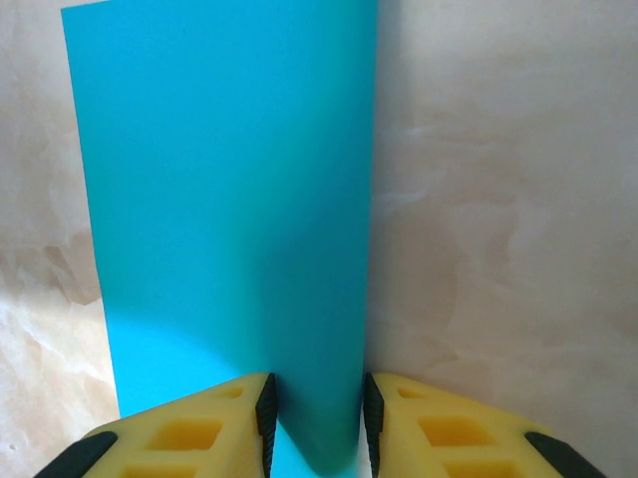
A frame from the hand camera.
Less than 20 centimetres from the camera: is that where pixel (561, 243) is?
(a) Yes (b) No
(a)
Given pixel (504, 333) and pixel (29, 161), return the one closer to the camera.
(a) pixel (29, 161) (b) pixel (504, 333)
(b)
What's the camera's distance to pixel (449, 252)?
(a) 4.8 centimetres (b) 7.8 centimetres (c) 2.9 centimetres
(b)
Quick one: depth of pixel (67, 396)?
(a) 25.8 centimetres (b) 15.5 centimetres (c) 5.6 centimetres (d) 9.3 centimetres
(b)
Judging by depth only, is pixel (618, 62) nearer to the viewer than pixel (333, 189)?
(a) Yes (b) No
(a)
